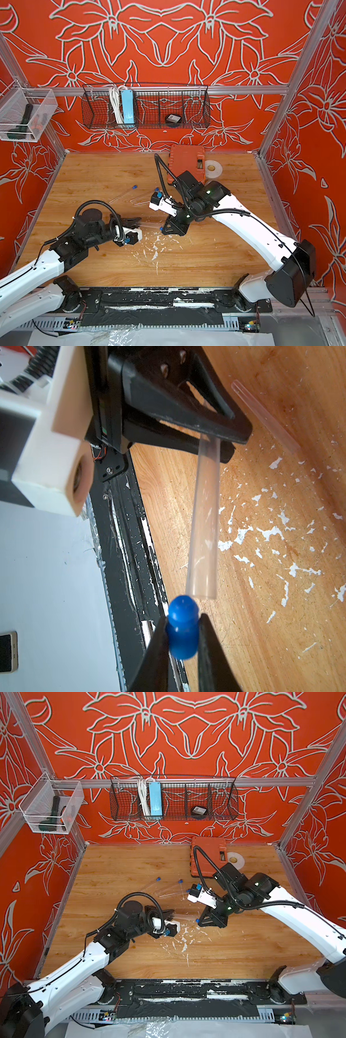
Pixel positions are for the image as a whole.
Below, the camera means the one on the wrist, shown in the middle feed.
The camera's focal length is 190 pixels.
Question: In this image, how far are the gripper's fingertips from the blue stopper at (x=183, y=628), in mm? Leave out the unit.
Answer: 14

